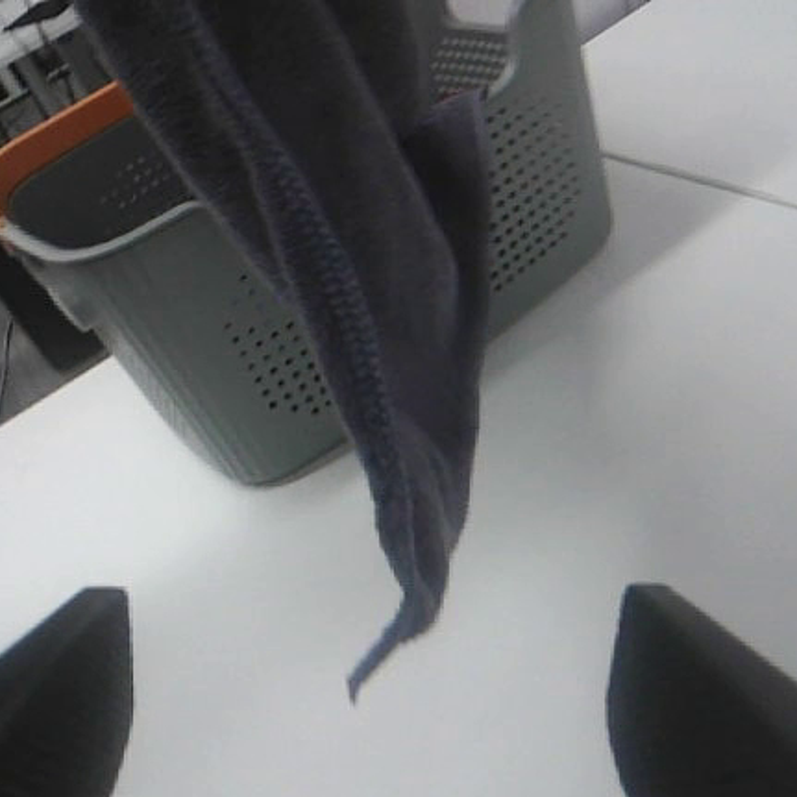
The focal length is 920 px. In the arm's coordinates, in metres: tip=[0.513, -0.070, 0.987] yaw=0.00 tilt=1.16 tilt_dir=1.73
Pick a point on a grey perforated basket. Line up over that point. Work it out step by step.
Grey perforated basket: at (134, 259)
Where the gripper would land: below the picture
Error right in the picture ~ -0.156 m
Error up in the picture ~ 0.304 m
Picture right, in the arm's axes = (cos(yaw), sin(yaw)) = (cos(0.00), sin(0.00)) = (1.000, 0.000)
Picture up, in the arm's axes = (-sin(yaw), cos(yaw)) = (0.000, 1.000)
Move = error right * picture right + error up * picture up = -0.156 * (1.000, 0.000) + 0.304 * (0.000, 1.000) = (-0.156, 0.304) m
Target = tip + move = (0.513, -0.070) + (-0.156, 0.304) = (0.357, 0.234) m
Distance to move = sqrt((-0.156)**2 + 0.304**2) = 0.342 m
Already lined up (within 0.02 m)? 0.342 >= 0.02, so no
